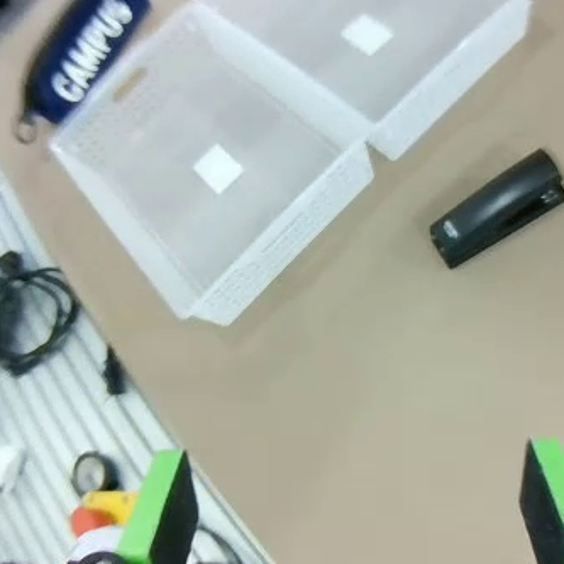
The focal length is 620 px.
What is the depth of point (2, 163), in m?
0.721
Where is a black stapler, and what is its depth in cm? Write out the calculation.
Location: (527, 188)
Opposite edges: (436, 245), (558, 171)
Size in the image = √((558 - 436)² + (245 - 171)²) = 143 px
True size ≈ 11.1 cm
Depth = focal length · true size / size in the image = 620 · 11.1 / 143 = 48.1 cm
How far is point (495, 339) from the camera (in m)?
0.472
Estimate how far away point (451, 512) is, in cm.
43.8
